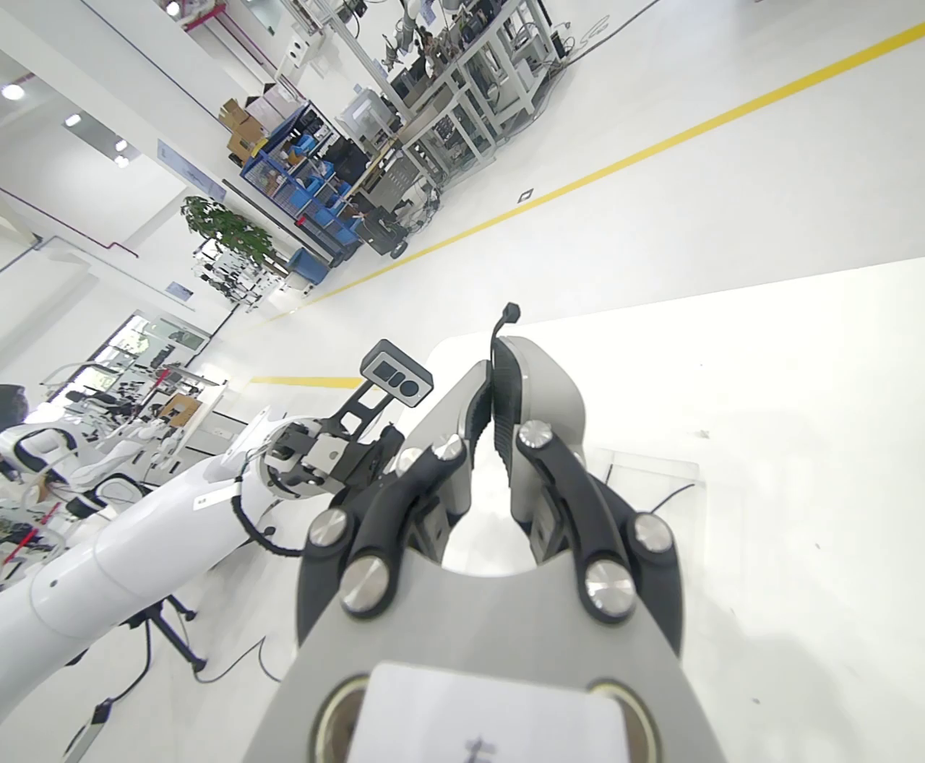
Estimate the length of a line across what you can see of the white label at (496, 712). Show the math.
True span ≈ 3.6 cm
Opposite edges: (360, 712), (621, 712)
Apparent span = 621 - 360 = 261 px
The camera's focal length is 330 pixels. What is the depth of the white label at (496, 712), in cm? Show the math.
Depth = focal length × true span / apparent span = 330 × 3.6 / 261 = 4.6 cm
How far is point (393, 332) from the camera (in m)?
2.609
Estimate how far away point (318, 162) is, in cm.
417.2
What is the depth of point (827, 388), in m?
0.283
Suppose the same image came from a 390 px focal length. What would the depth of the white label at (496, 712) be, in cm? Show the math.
Depth = focal length × true span / apparent span = 390 × 3.6 / 261 = 5.4 cm
